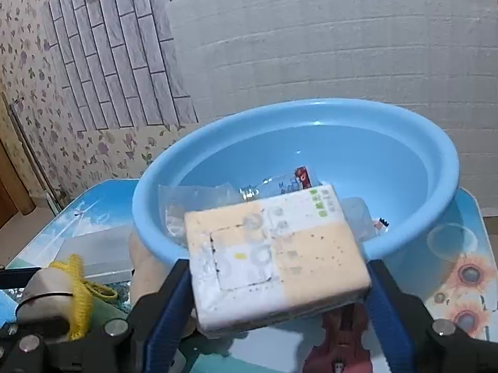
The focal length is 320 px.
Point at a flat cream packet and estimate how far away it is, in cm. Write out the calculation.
Pixel: (276, 254)
Endpoints: (192, 276), (355, 241)
Span in pixels = sqrt((355 - 192)**2 + (276 - 241)**2) = 167 px
Physical span ~ 6.0 cm
Depth = focal length * physical span / span in pixels = 320 * 6.0 / 167 = 11.5 cm
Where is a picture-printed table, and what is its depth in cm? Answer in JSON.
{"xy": [466, 298], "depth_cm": 20.2}
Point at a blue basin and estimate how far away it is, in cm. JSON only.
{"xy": [294, 163], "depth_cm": 35.2}
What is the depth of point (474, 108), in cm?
71.1
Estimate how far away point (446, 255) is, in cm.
24.3
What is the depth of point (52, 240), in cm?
36.8
